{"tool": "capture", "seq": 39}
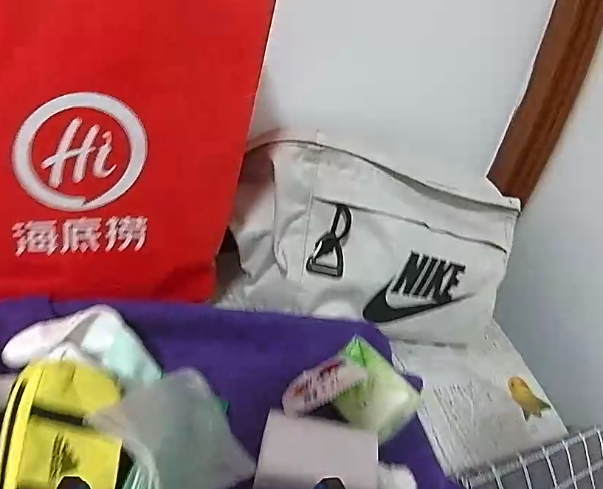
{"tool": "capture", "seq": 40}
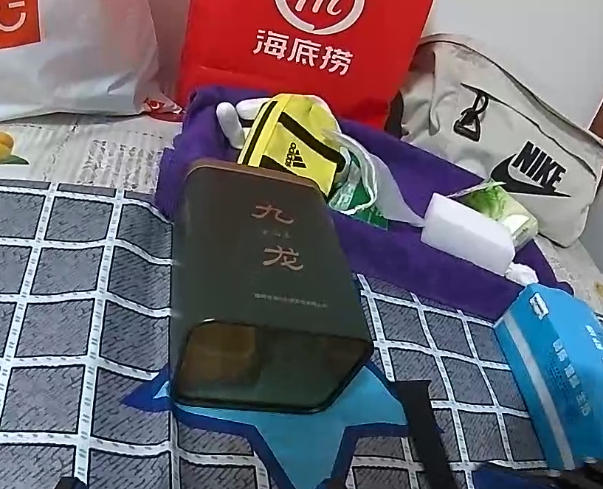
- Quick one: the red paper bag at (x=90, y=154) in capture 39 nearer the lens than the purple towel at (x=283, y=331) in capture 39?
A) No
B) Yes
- B
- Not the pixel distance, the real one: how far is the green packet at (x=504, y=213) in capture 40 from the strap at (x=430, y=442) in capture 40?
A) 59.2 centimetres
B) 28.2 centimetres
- B
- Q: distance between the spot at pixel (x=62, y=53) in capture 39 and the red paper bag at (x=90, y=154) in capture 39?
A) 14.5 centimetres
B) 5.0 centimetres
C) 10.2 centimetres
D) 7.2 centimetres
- D
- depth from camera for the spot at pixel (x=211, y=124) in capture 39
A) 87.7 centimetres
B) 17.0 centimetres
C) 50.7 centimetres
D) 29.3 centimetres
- D
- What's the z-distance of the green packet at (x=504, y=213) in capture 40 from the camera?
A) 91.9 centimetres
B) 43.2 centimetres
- B
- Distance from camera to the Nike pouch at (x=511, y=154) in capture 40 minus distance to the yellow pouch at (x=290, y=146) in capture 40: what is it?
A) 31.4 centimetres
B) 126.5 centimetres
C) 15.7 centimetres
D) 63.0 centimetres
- C
